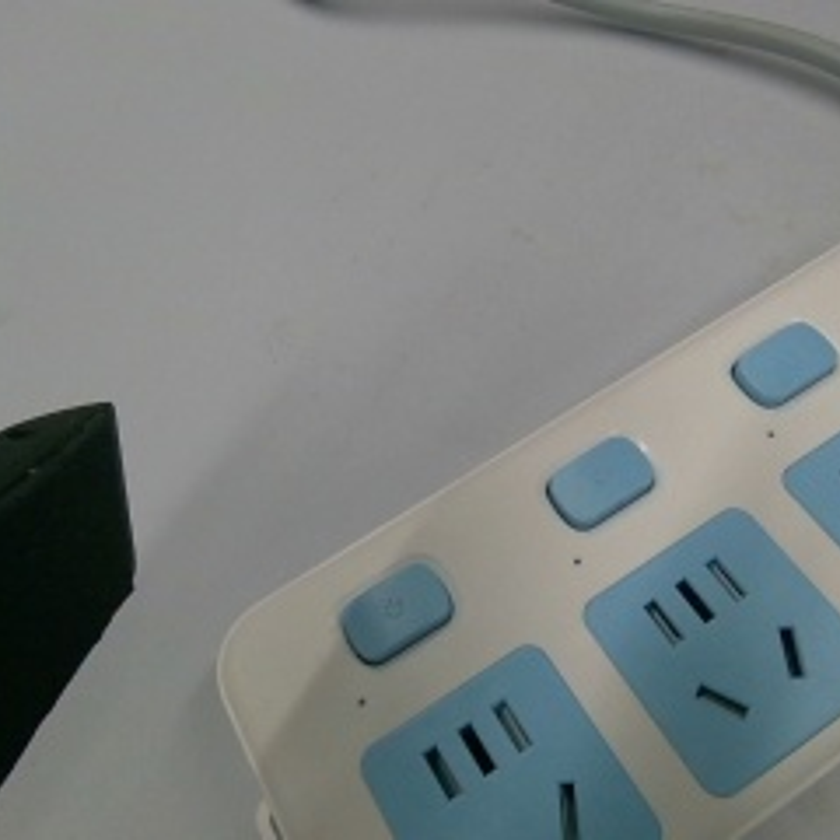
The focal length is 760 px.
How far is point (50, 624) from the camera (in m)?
0.077
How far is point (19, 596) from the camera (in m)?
0.072
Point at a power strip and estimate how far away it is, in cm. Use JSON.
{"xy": [750, 614], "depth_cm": 11.9}
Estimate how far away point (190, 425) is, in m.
0.181
